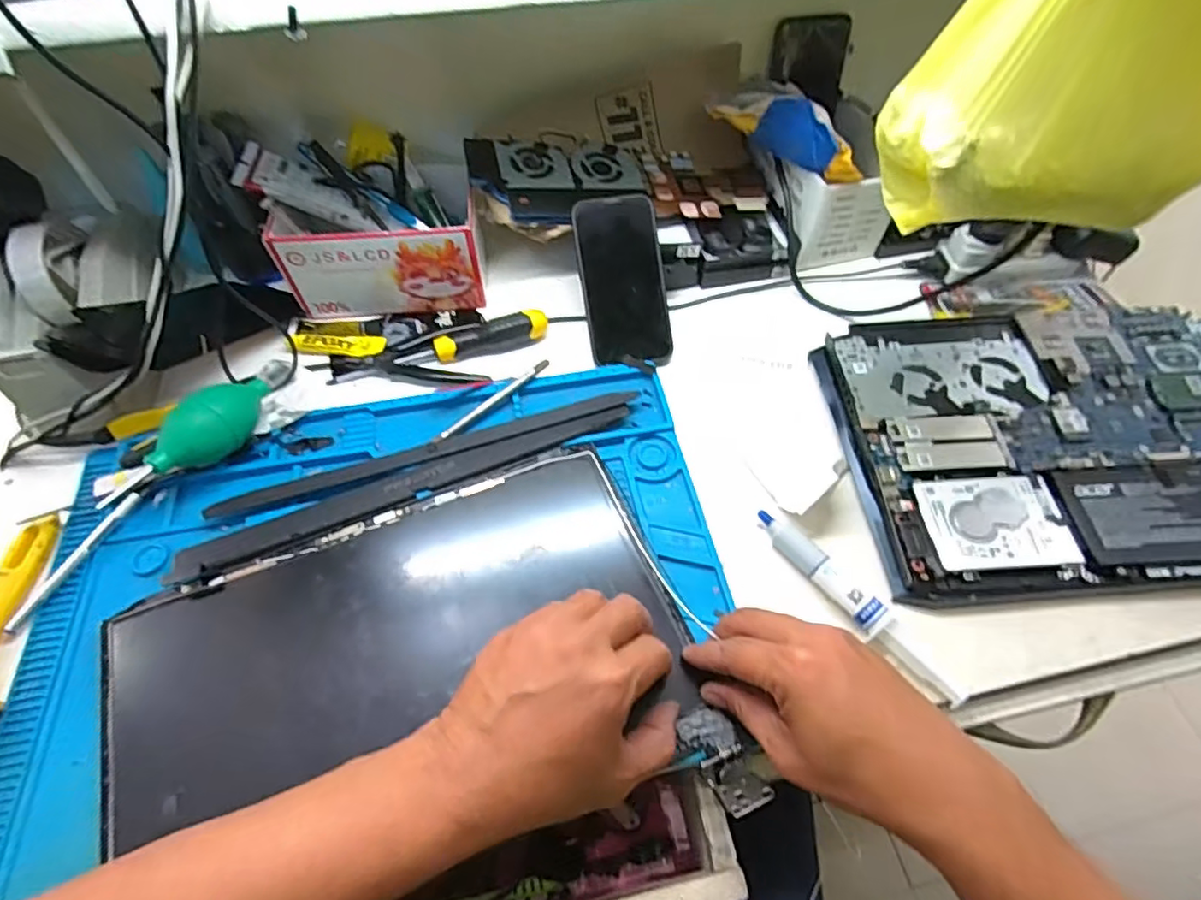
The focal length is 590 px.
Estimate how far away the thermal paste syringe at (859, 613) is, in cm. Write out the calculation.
Opposite edges: (766, 511), (953, 701)
Physical span across the view ≈ 18.5 cm
Span in pixels = √((953 - 766)² + (701 - 511)²) = 267 px
Distance = focal length · physical span / span in pixels = 590 · 18.5 / 267 = 40.9 cm
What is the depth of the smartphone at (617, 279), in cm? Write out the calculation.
Opposite edges: (609, 197), (634, 363)
Physical span across the view ≈ 15.1 cm
Span in pixels = √((634 - 609)² + (363 - 197)²) = 168 px
Distance = focal length · physical span / span in pixels = 590 · 15.1 / 168 = 53.0 cm
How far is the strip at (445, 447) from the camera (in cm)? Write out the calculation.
Opposite edges: (204, 515), (636, 396)
Physical span across the view ≈ 36.4 cm
Span in pixels = √((636 - 204)² + (515 - 396)²) = 448 px
Distance = focal length · physical span / span in pixels = 590 · 36.4 / 448 = 47.9 cm
